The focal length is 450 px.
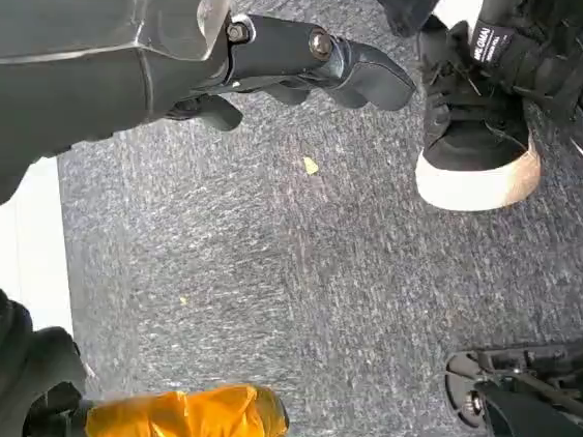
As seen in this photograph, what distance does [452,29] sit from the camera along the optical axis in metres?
0.39

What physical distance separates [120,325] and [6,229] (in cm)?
53.3

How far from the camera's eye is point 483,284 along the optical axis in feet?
1.80

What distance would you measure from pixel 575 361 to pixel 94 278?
1204 millimetres

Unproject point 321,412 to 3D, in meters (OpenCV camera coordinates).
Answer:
(0.049, 0.317, 0.728)

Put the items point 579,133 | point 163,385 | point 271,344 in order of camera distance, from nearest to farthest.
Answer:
1. point 579,133
2. point 271,344
3. point 163,385

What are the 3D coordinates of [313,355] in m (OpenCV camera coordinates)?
(0.037, 0.228, 0.743)

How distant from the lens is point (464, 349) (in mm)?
565

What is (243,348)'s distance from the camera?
2.835 ft

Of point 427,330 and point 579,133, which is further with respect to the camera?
point 427,330

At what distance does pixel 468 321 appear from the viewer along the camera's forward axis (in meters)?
0.56

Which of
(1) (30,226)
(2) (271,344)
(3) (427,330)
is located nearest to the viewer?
(3) (427,330)

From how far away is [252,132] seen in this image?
0.85 metres

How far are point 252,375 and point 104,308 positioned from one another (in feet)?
2.01

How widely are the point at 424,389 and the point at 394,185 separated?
285 millimetres

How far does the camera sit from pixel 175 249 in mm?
1022

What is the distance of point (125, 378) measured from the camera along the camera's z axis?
1.17 meters

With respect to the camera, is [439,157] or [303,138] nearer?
[439,157]

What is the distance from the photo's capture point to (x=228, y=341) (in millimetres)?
894

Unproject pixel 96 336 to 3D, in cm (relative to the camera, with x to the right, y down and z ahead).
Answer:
(-55.8, 33.7, 127.9)

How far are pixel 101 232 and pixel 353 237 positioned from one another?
0.85 m

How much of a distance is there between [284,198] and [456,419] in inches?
17.10

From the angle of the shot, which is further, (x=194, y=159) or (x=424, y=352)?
(x=194, y=159)
